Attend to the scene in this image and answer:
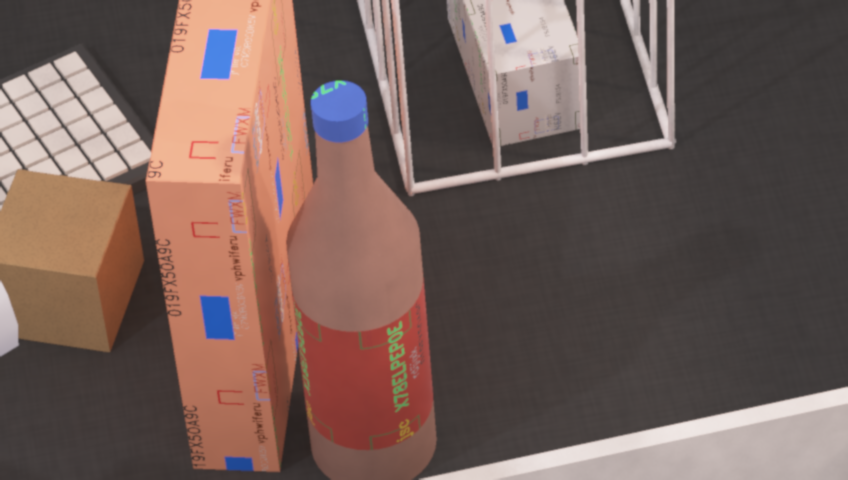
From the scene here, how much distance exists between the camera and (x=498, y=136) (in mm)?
2332

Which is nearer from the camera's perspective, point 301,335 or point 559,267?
point 301,335

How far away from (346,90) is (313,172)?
0.37 meters

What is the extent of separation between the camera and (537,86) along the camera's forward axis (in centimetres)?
234.7

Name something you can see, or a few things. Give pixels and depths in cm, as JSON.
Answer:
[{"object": "bottle", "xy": [359, 306], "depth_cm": 207.4}]

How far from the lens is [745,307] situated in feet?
7.49

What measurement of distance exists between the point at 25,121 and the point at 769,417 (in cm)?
58.6

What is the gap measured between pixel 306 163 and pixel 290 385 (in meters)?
0.14

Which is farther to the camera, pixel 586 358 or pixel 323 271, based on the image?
pixel 586 358

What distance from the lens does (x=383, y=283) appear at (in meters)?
2.07

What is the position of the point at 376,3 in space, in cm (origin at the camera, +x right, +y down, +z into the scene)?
(-3.0, -15.1, 236.0)

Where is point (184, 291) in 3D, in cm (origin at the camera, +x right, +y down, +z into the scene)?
(-13.6, 2.9, 209.5)

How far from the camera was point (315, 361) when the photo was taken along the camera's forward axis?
2128 mm

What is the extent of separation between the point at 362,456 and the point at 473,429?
0.09m

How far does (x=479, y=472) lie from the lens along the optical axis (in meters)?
2.06

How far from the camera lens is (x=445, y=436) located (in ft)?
7.31

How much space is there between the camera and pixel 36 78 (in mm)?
2419

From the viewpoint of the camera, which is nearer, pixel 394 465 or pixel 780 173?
pixel 394 465
